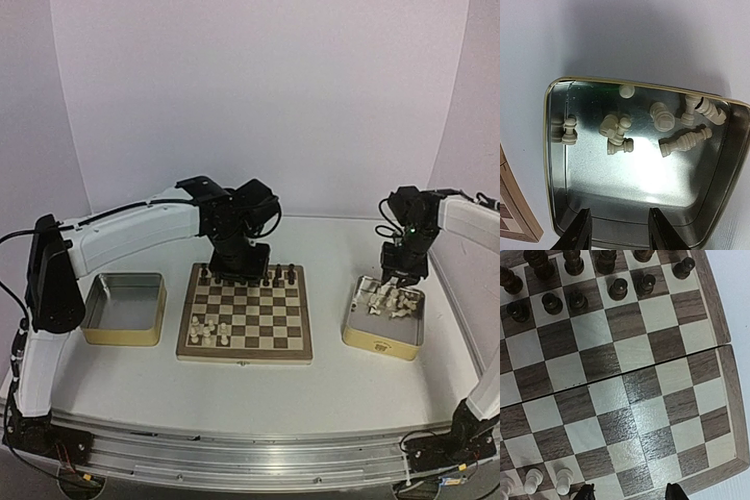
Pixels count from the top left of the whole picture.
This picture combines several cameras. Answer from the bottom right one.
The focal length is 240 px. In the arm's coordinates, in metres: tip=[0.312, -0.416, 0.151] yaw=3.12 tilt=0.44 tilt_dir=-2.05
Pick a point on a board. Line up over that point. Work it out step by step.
Board: pixel (626, 388)
Where the gripper would land: (605, 423)
Gap right in the image ≈ 0.018 m
Gap up in the image ≈ 0.030 m
Image right, in the arm's axes = (cos(yaw), sin(yaw)) = (cos(3.12), sin(3.12)) = (-1.000, 0.022)
Image up, in the arm's axes = (-sin(yaw), cos(yaw)) = (-0.022, -1.000)
Move = gap right · image right + gap up · image up = 0.018 · (-1.000, 0.022) + 0.030 · (-0.022, -1.000) = (-0.019, -0.030) m
New position = tip + move = (0.312, -0.416) + (-0.019, -0.030) = (0.293, -0.446) m
Distance to move = √((-0.019)² + (-0.030)²) = 0.036 m
Lined up to begin with (within 0.02 m)? 0.036 ≥ 0.02, so no
